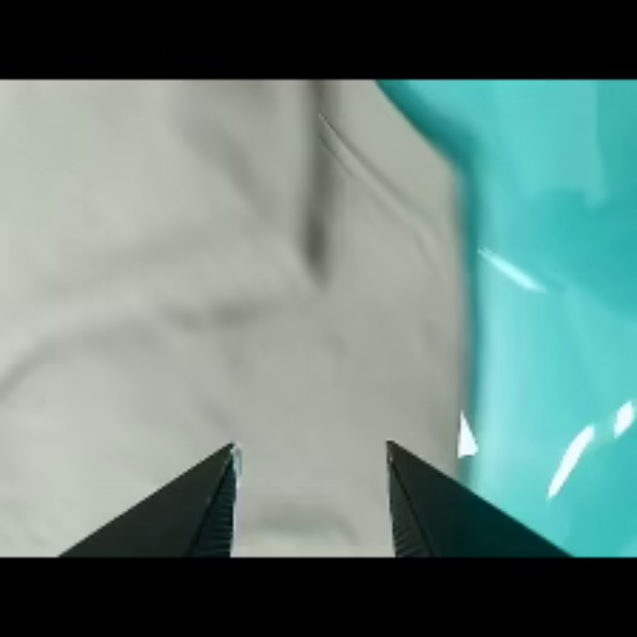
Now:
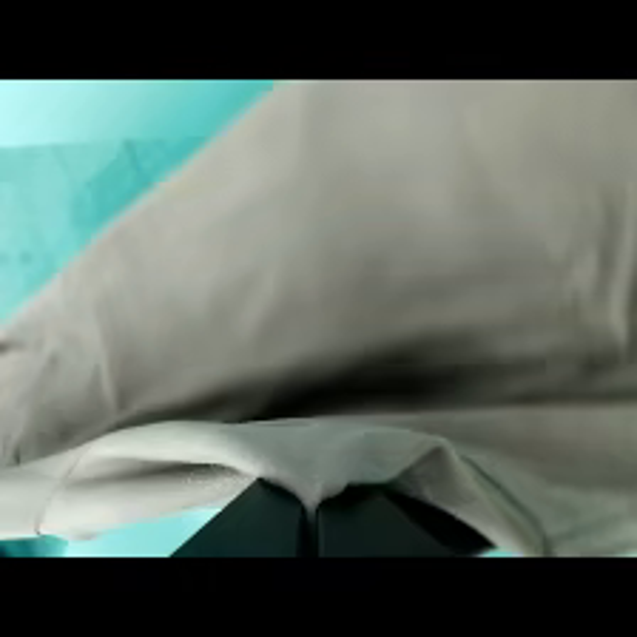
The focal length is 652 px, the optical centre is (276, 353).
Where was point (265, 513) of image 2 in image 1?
on the gripper
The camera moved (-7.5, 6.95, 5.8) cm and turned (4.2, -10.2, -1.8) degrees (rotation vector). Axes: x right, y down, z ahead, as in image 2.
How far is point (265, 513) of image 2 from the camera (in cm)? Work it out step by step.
Match in image 1: it moves with the camera, so can't triangulate
Estimated depth: about 14.4 cm
